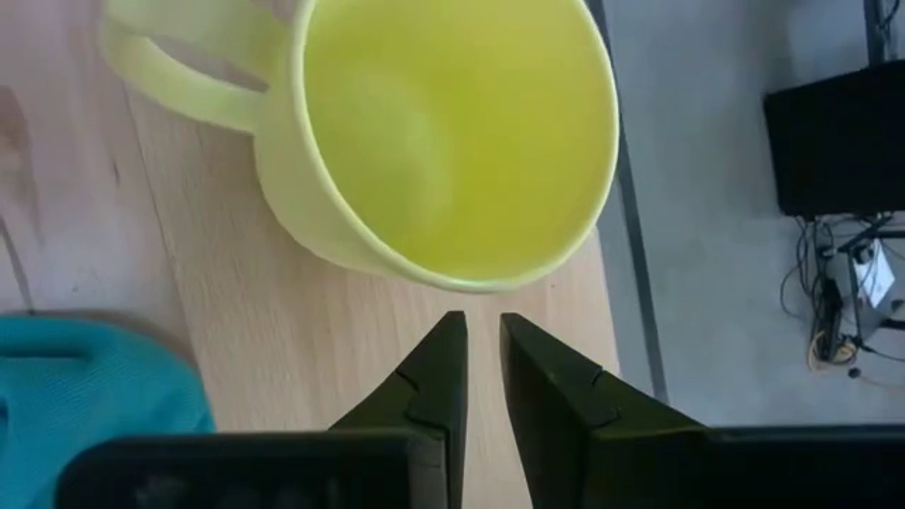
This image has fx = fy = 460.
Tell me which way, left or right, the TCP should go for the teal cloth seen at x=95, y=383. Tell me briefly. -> I'm going with left.
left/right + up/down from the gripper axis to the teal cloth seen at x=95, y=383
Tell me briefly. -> You'd move 7.2 inches left and 3.2 inches down.
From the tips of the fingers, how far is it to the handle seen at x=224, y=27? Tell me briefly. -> It measures 3.4 inches.
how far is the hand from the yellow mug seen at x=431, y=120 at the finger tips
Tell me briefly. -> Roughly 3.2 inches.
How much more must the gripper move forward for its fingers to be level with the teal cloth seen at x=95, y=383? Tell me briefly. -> 3.4 inches more.
